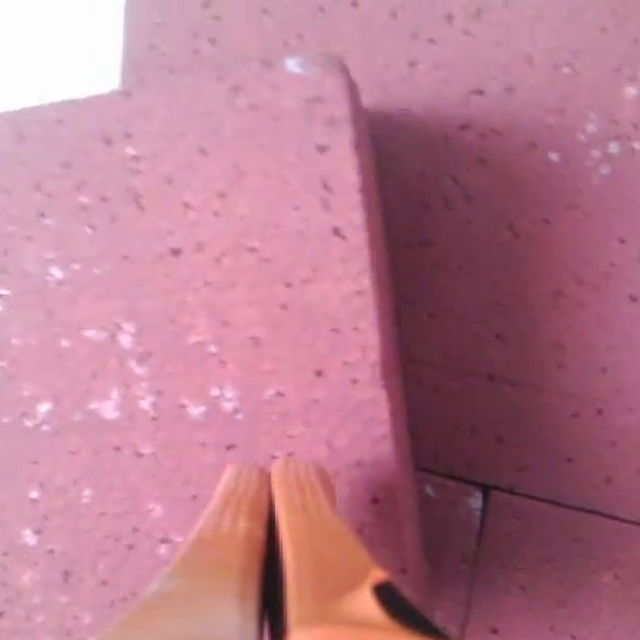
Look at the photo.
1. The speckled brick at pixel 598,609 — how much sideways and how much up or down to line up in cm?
Right: 8.1 cm / down: 6.0 cm
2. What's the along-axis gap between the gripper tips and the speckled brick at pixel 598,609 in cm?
4.4 cm
